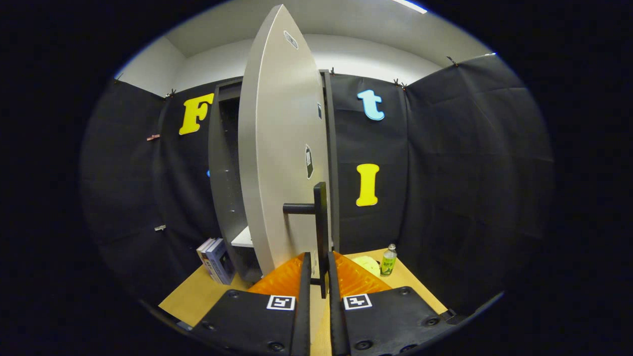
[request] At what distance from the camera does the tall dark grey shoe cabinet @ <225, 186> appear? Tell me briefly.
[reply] Roughly 49.4 cm.
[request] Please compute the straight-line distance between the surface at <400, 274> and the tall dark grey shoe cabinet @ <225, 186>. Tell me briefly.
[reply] Just about 85.6 cm.
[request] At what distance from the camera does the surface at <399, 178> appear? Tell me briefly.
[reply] Roughly 96.6 cm.
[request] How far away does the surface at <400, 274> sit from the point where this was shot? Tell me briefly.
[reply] The depth is 57.1 cm.
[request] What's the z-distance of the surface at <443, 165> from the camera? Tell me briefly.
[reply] 70.3 cm from the camera.
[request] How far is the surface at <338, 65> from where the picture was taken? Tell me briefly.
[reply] Estimated at 86.1 cm.
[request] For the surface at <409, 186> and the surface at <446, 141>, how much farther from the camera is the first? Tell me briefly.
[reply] 33.8 cm behind.
